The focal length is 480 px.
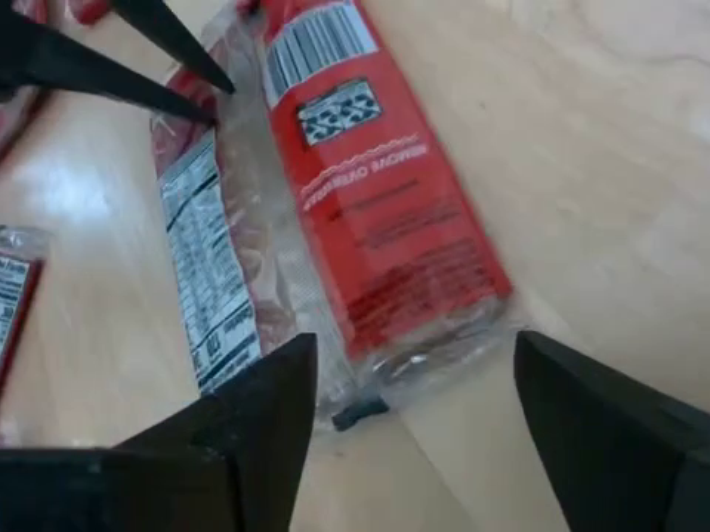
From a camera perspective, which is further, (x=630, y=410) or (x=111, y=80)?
(x=111, y=80)

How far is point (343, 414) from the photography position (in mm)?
122

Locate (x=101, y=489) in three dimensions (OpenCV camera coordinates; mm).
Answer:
(-19, 17, 36)

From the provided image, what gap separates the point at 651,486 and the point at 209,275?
13.4 centimetres

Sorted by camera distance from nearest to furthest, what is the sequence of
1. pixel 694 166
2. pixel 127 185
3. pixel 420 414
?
1. pixel 694 166
2. pixel 420 414
3. pixel 127 185

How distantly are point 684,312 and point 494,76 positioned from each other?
7.1 centimetres

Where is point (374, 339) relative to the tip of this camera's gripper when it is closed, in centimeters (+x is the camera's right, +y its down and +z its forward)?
(-0.9, -0.2, 0.4)

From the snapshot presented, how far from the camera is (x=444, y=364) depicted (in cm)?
11.2

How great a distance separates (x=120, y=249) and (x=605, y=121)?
0.616ft

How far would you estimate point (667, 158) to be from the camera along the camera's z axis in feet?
0.309

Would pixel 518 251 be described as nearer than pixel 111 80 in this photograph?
Yes

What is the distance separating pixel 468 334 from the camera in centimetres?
10.9

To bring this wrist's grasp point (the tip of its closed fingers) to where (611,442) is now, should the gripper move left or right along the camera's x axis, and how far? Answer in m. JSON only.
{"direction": "right", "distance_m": 0.024}

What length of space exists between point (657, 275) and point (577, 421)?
35 mm

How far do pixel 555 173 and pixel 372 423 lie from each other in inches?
2.92

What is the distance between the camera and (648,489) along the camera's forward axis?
0.062 meters

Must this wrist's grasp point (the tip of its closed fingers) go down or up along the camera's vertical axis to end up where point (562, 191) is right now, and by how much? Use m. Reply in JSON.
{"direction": "up", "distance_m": 0.036}

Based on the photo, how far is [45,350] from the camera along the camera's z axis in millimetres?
225

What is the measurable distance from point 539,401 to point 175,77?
0.619 feet

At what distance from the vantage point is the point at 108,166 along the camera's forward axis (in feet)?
0.749

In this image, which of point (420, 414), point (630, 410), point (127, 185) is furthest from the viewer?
point (127, 185)

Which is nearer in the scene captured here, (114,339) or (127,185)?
(114,339)

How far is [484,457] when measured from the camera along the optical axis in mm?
102

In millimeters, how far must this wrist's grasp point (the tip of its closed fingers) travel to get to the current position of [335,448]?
37

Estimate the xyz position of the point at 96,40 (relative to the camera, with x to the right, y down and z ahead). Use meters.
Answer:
(-0.144, -0.126, 0.270)

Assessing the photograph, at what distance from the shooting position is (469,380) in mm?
108

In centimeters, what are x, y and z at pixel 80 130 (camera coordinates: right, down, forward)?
(-14.5, -7.1, 25.5)
